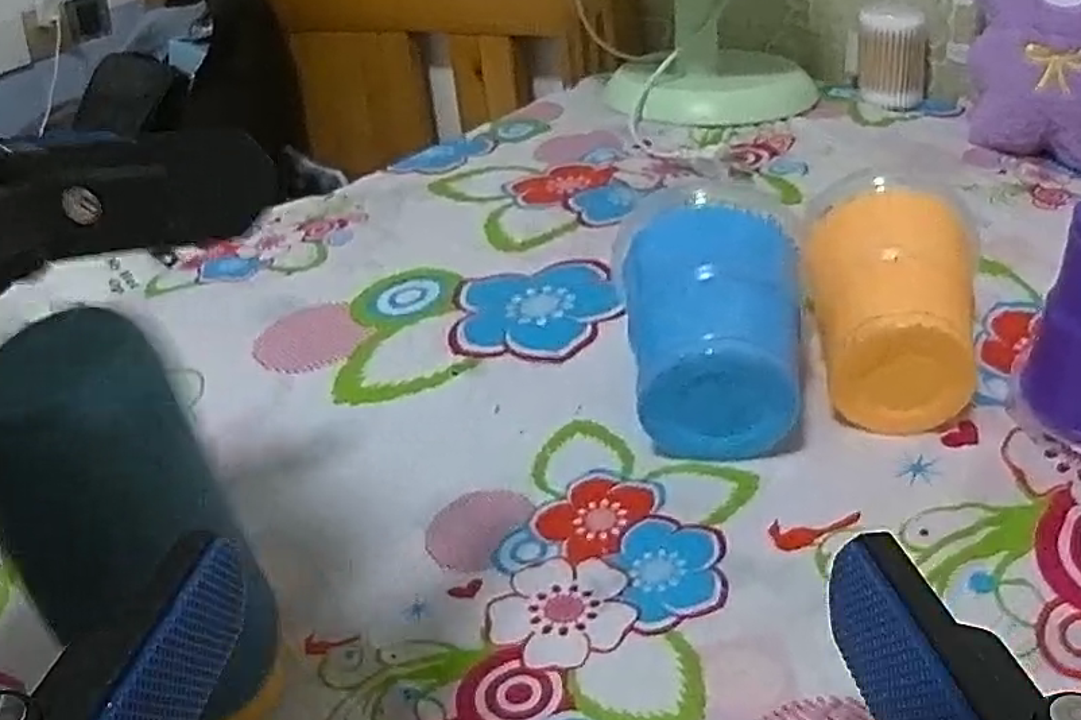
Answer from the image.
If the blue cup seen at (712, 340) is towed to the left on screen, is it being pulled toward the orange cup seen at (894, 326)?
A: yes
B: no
B: no
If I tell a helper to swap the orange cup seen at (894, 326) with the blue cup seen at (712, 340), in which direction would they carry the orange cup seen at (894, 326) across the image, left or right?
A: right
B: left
B: left
